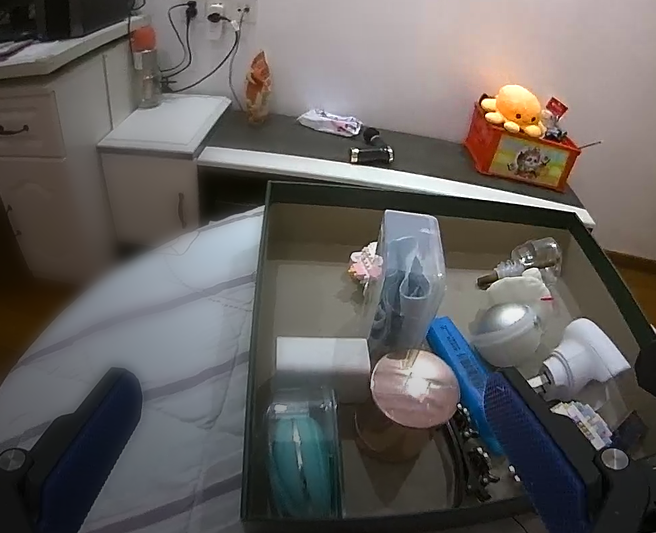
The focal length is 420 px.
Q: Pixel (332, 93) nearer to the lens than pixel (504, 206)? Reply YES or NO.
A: NO.
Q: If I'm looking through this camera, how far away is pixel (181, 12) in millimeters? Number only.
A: 1052
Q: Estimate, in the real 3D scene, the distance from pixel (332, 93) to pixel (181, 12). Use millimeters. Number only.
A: 553
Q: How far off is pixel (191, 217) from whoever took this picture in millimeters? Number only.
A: 1122
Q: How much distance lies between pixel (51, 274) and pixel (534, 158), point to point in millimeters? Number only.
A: 1541
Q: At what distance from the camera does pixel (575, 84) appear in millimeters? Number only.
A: 1135
